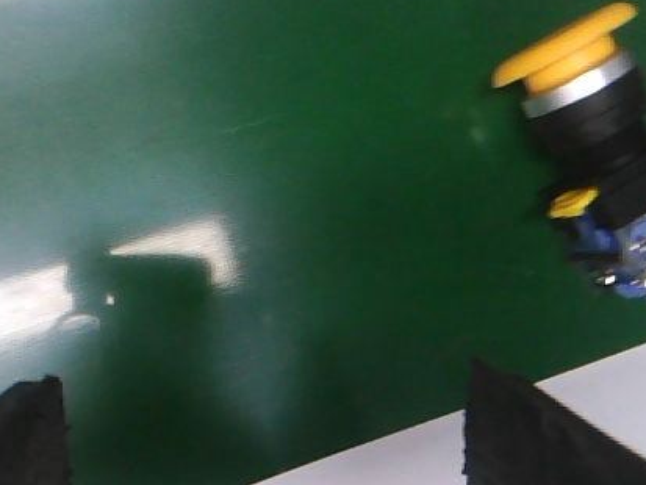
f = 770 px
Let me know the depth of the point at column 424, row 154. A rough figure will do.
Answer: 238 millimeters
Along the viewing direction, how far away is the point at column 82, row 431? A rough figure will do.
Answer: 213 millimeters
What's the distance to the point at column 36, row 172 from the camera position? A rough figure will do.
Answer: 213 millimeters
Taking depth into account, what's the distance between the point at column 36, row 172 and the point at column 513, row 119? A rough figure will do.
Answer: 144 millimeters
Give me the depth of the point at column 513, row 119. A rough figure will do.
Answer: 244 millimeters
